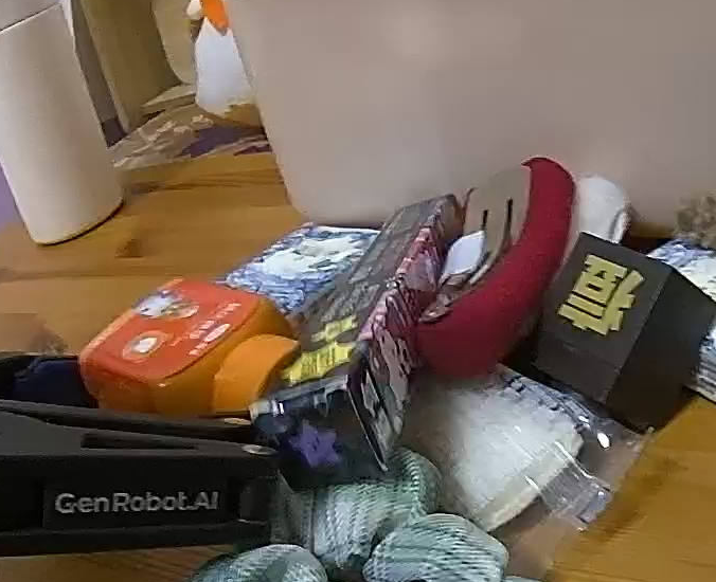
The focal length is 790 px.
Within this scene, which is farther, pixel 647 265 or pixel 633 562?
pixel 647 265

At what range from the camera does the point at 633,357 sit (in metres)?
0.188

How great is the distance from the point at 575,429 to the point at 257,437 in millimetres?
78

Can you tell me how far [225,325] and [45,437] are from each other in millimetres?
90

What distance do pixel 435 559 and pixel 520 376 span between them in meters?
0.071

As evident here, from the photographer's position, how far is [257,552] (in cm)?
16.2

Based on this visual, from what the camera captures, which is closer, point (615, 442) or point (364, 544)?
point (364, 544)

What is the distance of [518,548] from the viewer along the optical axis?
0.581 feet

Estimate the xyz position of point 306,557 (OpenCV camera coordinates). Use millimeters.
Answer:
(-12, 56, 163)

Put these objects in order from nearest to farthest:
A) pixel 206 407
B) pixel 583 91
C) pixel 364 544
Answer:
pixel 364 544 → pixel 206 407 → pixel 583 91

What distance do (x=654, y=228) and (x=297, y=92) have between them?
14.8 cm

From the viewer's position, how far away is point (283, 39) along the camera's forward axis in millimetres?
297

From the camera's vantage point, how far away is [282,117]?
0.324 m

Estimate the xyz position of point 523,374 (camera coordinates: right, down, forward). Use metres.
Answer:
(0.044, 0.022, 0.208)

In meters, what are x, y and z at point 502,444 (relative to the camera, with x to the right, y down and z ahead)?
(0.035, 0.038, 0.189)

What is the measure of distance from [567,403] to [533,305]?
3.0cm

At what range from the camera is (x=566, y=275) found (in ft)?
0.687

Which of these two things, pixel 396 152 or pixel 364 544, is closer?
pixel 364 544

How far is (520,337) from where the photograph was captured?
0.207 meters

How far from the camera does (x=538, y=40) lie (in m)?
0.253

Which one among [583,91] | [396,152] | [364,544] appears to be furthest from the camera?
[396,152]

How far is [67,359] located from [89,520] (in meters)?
0.121

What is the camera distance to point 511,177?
266mm
